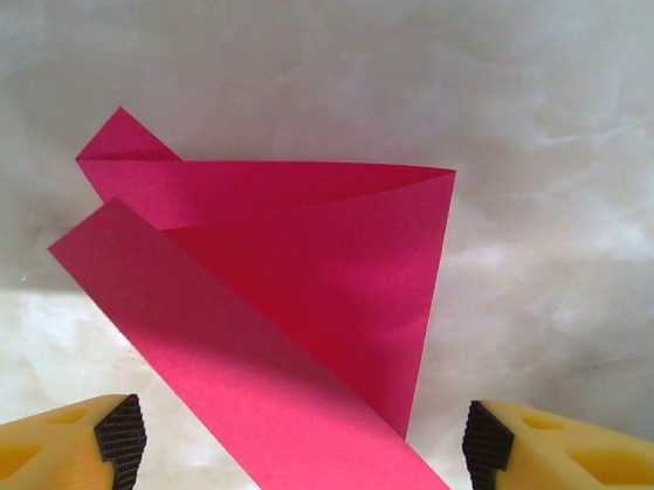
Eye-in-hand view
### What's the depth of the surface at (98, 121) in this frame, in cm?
9.1 centimeters

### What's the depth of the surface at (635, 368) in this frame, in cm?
15.7 centimeters

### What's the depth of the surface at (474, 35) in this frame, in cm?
9.8 centimeters

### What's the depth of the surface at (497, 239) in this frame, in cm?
12.3 centimeters

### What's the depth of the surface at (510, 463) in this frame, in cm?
7.8 centimeters

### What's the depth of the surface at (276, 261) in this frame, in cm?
10.2 centimeters

